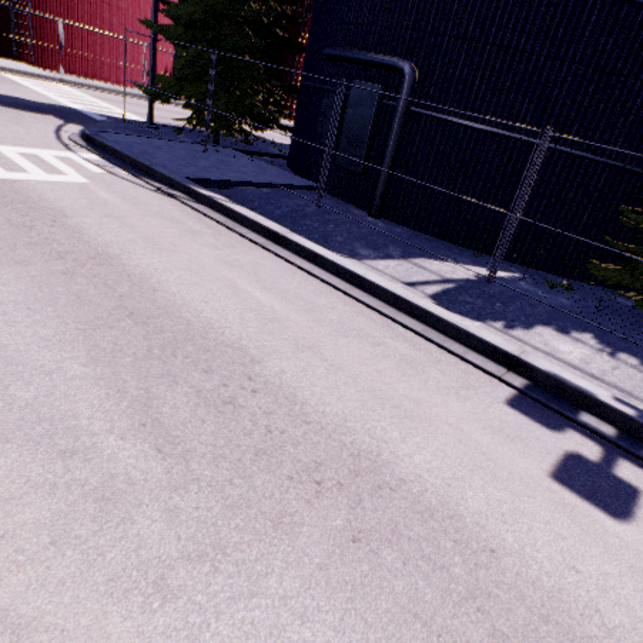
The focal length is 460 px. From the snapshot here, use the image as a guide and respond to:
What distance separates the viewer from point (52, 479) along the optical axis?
3262 millimetres

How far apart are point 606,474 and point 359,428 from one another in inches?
105

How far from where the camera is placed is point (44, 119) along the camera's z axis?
1581 cm

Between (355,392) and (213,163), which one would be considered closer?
(355,392)

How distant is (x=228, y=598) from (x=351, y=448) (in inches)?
67.0

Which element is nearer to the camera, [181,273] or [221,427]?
[221,427]

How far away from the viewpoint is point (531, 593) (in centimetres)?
308

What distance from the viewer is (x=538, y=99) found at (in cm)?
1051

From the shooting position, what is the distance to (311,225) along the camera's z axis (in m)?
11.5

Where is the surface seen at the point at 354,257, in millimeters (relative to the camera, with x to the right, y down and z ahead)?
(784, -1434, 10272)

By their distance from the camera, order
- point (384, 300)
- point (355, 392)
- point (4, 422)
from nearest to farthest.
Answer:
point (4, 422), point (355, 392), point (384, 300)

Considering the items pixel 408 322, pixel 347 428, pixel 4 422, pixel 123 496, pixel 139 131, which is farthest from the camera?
pixel 139 131

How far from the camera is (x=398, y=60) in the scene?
38.1 ft

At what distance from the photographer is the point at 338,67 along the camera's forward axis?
1391 cm

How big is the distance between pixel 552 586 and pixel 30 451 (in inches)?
154

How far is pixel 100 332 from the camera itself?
5.04 meters

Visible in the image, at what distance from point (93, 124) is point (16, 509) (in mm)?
17289

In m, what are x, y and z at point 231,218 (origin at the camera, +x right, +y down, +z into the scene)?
(-1.84, -2.15, 9.86)

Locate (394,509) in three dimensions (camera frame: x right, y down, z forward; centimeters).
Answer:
(59, 150, 356)

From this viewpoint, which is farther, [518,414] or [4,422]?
[518,414]

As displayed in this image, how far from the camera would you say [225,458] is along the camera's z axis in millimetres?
3734

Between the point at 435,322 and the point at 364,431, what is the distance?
9.91 ft

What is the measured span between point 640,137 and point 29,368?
12.6 meters
